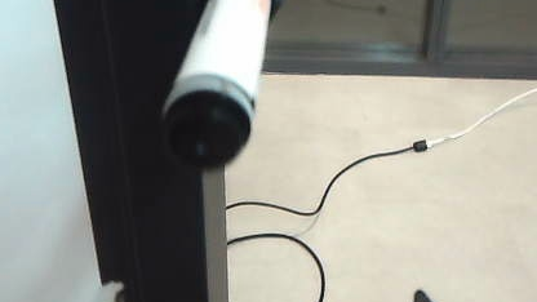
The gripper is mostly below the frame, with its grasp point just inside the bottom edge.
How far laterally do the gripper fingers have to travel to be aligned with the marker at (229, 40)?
left: 0.012 m

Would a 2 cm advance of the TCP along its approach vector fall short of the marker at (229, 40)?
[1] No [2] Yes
2

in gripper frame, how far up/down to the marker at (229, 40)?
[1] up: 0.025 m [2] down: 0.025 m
1

